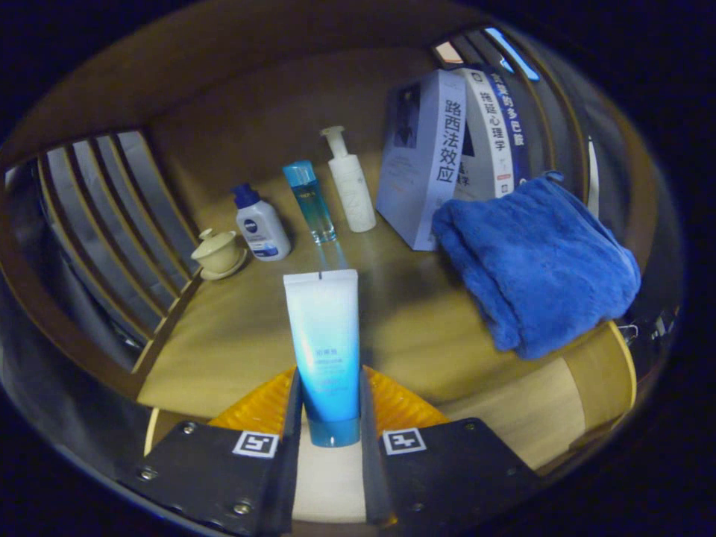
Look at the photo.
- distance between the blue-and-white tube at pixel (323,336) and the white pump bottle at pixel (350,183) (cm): 26.3
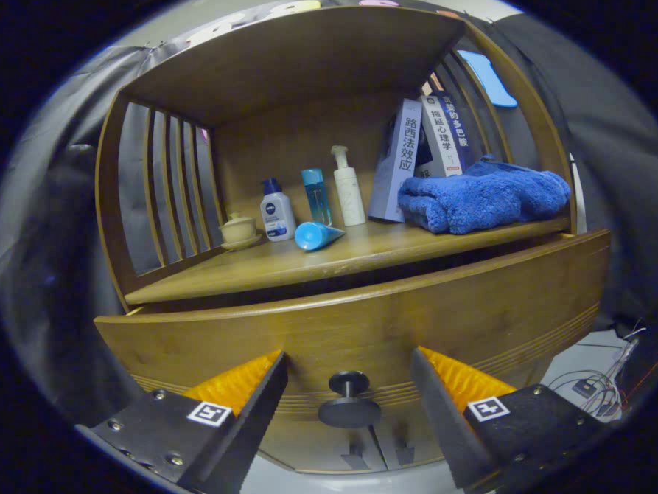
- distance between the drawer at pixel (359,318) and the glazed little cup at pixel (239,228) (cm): 37.0
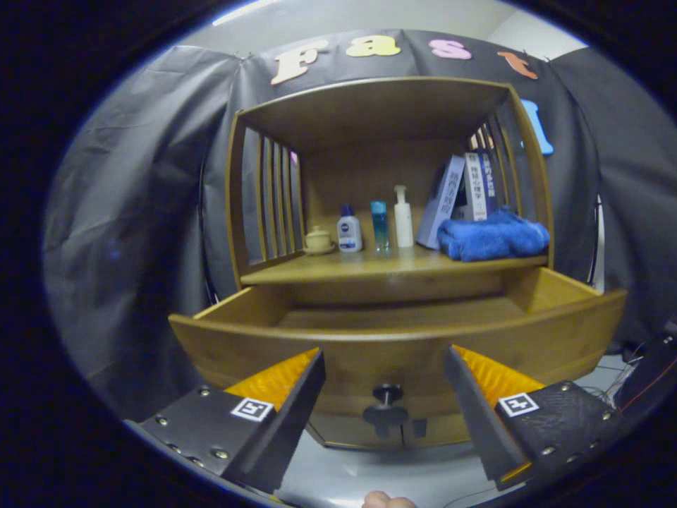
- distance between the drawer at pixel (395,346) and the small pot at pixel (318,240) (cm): 47.3
